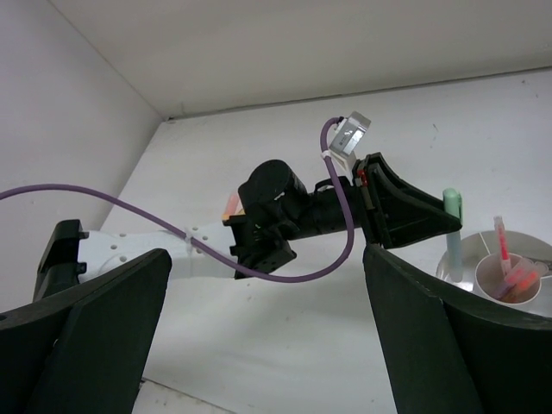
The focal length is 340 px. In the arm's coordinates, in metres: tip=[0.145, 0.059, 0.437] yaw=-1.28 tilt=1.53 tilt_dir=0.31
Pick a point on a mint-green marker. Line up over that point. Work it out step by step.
Mint-green marker: pixel (451, 196)
Where the gripper would land: (401, 395)
Error right in the image ≈ 0.116 m
Error up in the image ≈ 0.162 m
Image right, in the arm's axes = (cos(yaw), sin(yaw)) = (cos(-1.28), sin(-1.28)) = (0.287, -0.958)
Image up, in the arm's axes = (-sin(yaw), cos(yaw)) = (0.958, 0.287)
Move = error right · image right + error up · image up = 0.116 · (0.287, -0.958) + 0.162 · (0.958, 0.287) = (0.188, -0.065) m
New position = tip + move = (0.145, 0.059) + (0.188, -0.065) = (0.333, -0.006) m
Distance to move = √(0.188² + (-0.065)²) = 0.199 m
Lined up to begin with (within 0.02 m)? 0.199 ≥ 0.02, so no
